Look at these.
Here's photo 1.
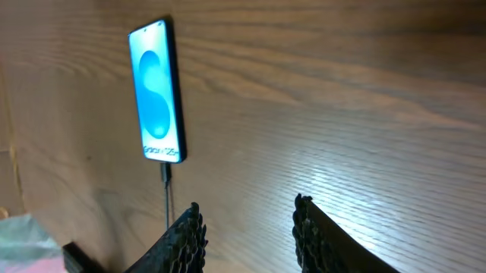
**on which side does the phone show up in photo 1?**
left

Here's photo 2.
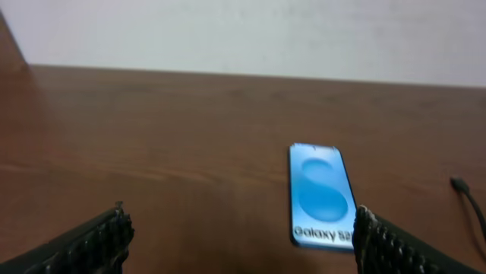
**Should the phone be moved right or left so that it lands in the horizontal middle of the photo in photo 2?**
left

